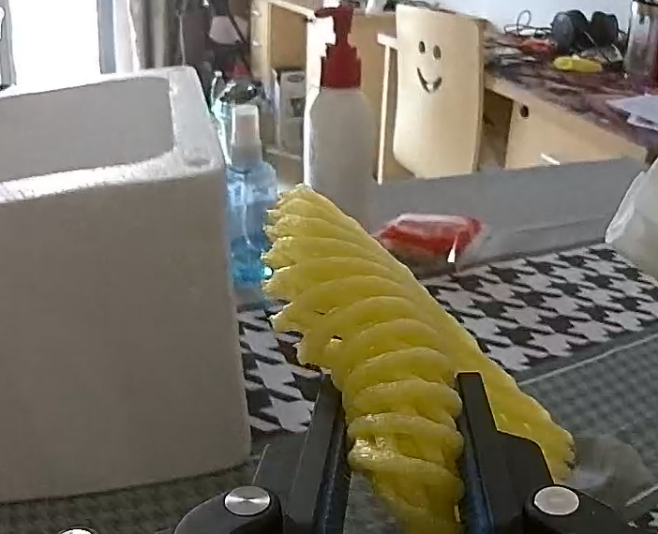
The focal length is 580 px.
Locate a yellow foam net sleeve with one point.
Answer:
(384,328)

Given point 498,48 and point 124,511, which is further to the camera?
point 498,48

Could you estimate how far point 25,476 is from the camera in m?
0.242

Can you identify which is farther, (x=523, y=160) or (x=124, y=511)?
(x=523, y=160)

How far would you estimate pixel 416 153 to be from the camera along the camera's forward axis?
4.611 ft

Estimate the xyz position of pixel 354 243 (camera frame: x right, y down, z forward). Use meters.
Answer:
(0.006, -0.005, 0.131)

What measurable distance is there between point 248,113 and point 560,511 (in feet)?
1.121

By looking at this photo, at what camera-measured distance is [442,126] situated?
1.259 m

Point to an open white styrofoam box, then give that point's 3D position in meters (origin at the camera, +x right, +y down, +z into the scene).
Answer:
(48, 283), at (-0.105, 0.007, 0.197)

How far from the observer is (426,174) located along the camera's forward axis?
1.401 meters

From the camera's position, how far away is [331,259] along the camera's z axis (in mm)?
119

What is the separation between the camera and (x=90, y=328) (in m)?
0.213

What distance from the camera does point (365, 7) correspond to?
1.834 metres

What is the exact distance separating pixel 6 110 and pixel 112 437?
20.1 centimetres

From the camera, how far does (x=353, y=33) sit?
1747mm

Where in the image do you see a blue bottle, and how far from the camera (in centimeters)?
(248, 200), 39.7 centimeters

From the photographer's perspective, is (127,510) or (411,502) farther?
(127,510)

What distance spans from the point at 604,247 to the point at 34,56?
382.3 centimetres

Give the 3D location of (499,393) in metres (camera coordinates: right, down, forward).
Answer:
(0.036, 0.028, 0.118)

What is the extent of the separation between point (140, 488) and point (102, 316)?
4.29 inches
